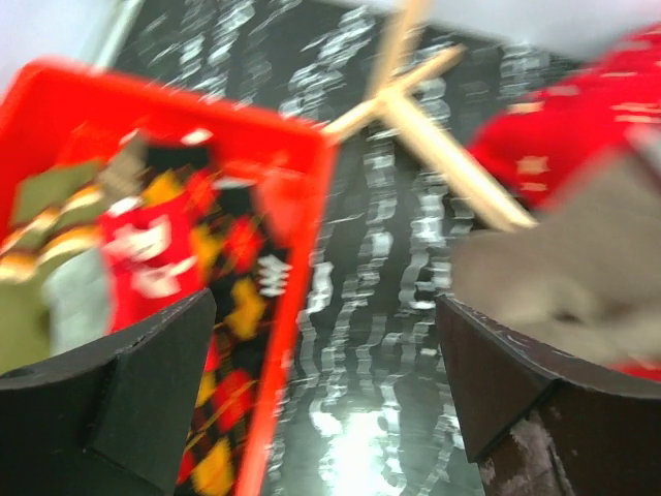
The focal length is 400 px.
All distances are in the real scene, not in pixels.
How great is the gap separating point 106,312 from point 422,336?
0.291 meters

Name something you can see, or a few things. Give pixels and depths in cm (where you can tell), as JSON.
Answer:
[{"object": "red bin", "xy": [300, 186]}, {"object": "argyle sock", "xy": [222, 403], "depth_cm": 34.0}]

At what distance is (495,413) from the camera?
0.096m

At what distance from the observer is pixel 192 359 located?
0.124 m

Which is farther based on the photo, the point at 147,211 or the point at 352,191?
the point at 352,191

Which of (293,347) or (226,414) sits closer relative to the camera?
(226,414)

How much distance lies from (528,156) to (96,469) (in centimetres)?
43.3

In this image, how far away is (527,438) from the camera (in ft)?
0.265

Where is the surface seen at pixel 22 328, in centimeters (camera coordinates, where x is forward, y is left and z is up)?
(29.5, 23.0, -5.6)

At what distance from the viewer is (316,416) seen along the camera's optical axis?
0.370 m

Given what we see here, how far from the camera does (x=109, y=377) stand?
3.08 inches

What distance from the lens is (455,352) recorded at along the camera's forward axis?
0.417 feet

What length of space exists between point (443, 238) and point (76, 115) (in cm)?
40.5

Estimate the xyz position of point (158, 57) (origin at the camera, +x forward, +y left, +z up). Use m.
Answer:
(0.476, 0.207, 0.232)

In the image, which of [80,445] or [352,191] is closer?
[80,445]

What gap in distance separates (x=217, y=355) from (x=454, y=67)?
0.464 meters

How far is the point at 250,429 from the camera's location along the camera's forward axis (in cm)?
34.1

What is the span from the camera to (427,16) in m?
0.545
